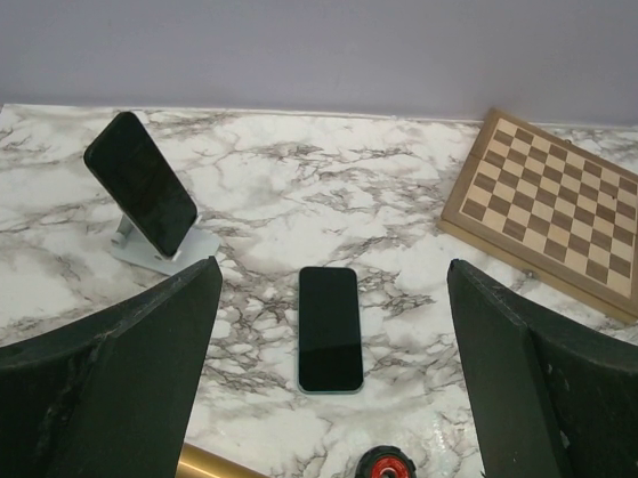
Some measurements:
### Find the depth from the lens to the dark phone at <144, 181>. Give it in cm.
43.2 cm

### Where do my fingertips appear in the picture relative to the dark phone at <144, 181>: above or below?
Below

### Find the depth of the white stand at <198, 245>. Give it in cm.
53.0 cm

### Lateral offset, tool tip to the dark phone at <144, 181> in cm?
Left 19.6 cm

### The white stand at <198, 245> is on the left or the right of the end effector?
Left

